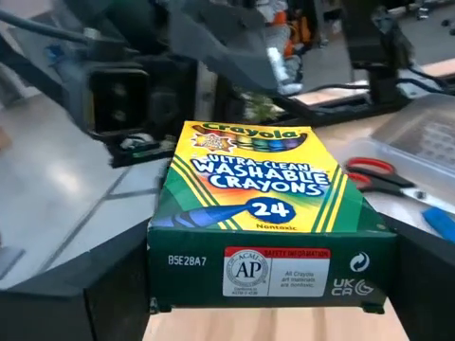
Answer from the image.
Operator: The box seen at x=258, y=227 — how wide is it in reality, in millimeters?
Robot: 69 mm
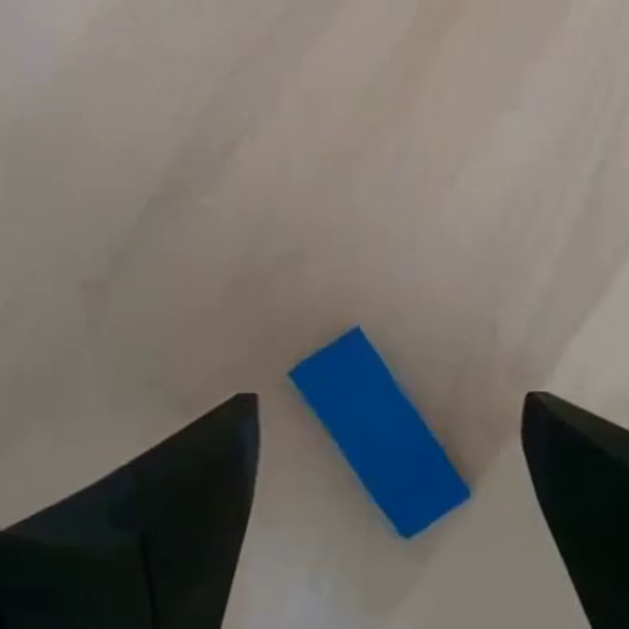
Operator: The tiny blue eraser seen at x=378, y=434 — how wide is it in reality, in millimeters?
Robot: 19 mm
